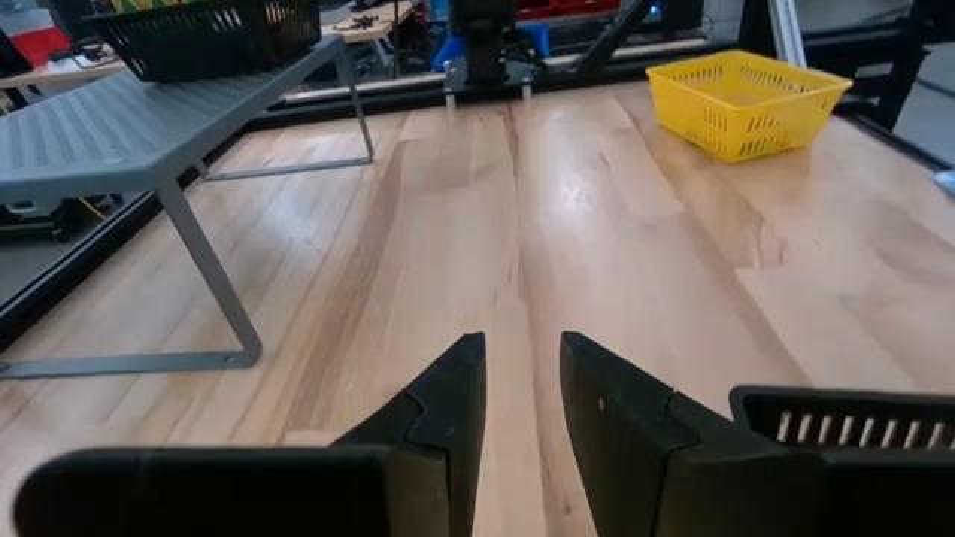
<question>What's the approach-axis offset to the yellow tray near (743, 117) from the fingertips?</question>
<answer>13.0 in.</answer>
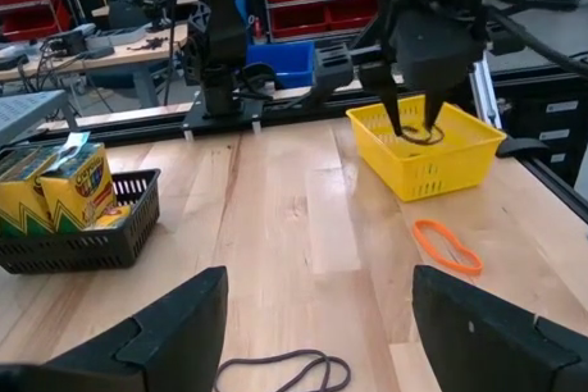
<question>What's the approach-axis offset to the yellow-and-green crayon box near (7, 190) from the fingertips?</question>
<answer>9.6 in.</answer>
